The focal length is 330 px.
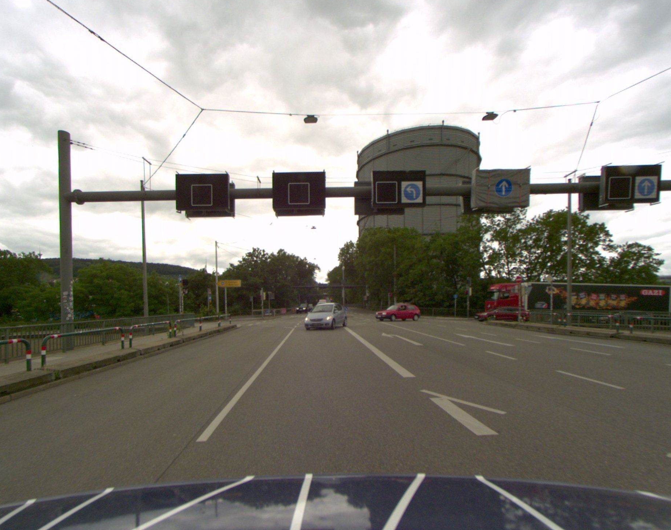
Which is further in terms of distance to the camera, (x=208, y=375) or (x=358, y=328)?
(x=358, y=328)

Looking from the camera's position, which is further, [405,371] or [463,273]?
[463,273]

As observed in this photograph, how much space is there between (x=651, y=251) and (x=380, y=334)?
40110 mm

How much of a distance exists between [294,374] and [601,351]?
11751mm

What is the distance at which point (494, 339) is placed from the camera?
1641 cm

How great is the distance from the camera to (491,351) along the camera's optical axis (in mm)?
12060

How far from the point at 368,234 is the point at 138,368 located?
5621 centimetres

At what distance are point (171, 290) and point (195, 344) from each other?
3283cm

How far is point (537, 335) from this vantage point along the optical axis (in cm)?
1937

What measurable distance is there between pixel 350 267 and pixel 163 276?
4229 cm

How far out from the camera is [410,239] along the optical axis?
5264 cm

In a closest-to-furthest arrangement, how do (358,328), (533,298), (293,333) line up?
1. (293,333)
2. (358,328)
3. (533,298)

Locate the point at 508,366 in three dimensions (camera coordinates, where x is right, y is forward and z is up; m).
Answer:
(4.61, 9.05, -2.76)

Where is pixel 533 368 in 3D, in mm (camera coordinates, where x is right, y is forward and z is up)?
(5166, 8900, -2747)

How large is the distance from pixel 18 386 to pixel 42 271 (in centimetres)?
5603

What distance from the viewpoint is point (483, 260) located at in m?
44.4

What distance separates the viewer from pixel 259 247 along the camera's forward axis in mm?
65191

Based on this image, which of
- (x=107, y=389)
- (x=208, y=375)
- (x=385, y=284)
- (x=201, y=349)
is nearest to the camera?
(x=107, y=389)

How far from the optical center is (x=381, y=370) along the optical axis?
8.47 metres

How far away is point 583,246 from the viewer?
41.5 meters

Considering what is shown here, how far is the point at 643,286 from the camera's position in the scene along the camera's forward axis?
140 ft

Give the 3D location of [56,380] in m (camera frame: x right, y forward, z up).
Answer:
(-5.95, 6.38, -2.44)

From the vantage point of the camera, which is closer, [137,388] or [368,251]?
[137,388]
